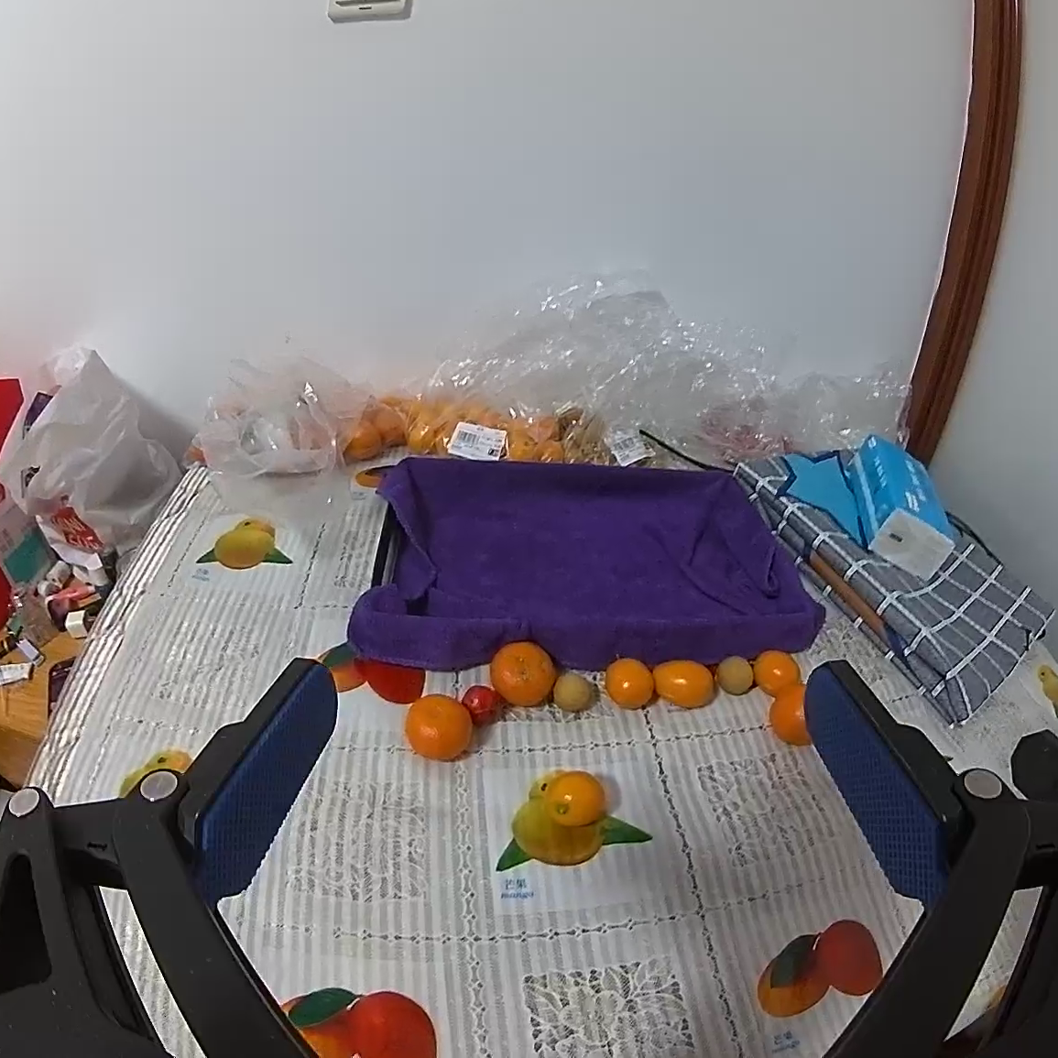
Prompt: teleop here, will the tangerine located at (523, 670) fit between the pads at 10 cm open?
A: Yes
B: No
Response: A: Yes

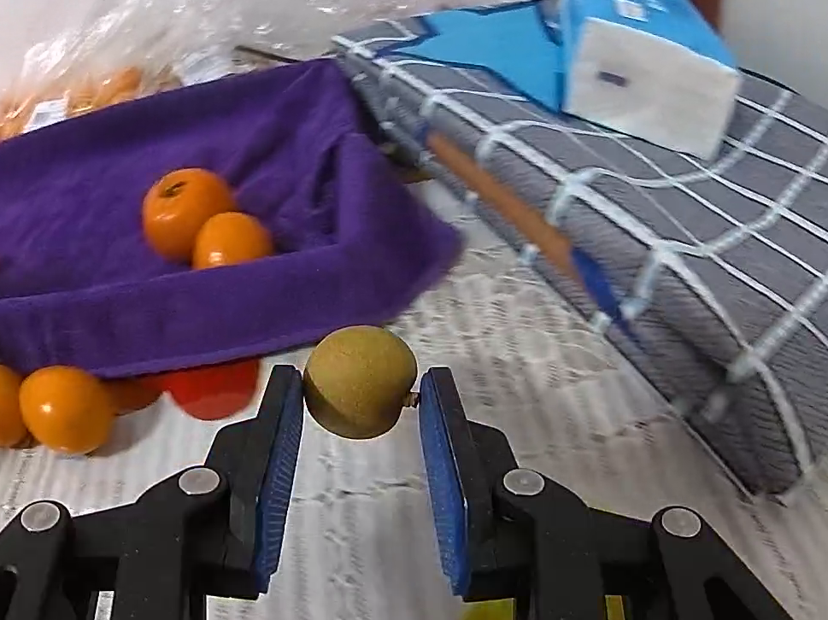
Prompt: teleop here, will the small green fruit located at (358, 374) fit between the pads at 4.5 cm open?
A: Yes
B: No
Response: A: Yes

